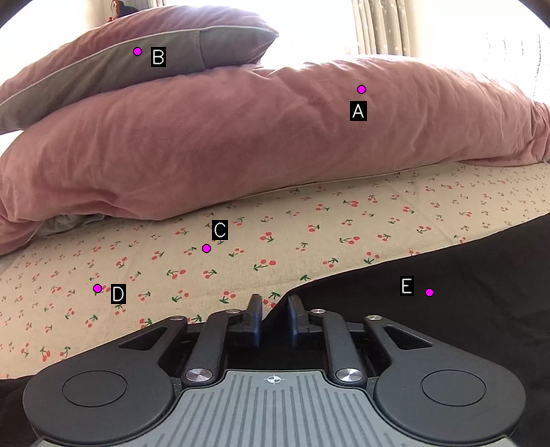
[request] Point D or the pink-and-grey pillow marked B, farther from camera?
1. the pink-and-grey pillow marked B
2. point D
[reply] 1
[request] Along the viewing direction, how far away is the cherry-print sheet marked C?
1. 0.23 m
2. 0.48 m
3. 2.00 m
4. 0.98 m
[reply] 1
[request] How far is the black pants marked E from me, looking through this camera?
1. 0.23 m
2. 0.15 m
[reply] 2
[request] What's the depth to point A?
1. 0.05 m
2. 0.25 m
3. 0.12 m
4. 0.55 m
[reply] 2
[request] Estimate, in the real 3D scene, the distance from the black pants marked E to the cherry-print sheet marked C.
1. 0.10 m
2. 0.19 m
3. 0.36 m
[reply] 2
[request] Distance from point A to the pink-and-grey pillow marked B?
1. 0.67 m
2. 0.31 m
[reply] 2
